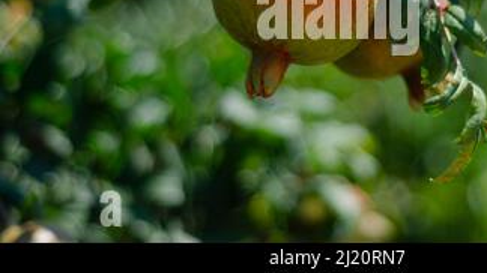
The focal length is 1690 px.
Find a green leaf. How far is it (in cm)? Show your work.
Position in the image: (468, 137)
Edges: (448, 182), (483, 92)
Apparent size = sqrt((483 - 448)^2 + (182 - 92)^2) = 97 px
True size: about 4.3 cm
Distance from the camera = focal length * true size / apparent size = 1690 * 4.3 / 97 = 74.9 cm
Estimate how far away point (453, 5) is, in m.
0.79
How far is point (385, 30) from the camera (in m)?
0.76
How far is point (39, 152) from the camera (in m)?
1.08
